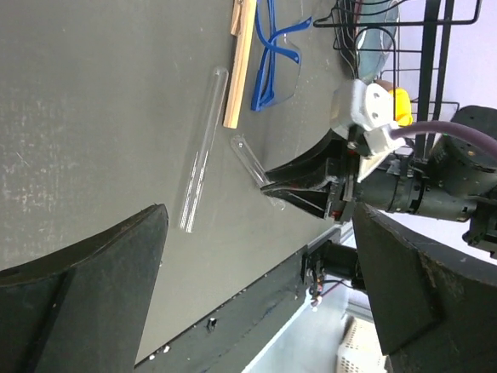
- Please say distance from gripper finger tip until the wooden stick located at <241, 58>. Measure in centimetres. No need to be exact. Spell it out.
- Twenty-one centimetres.
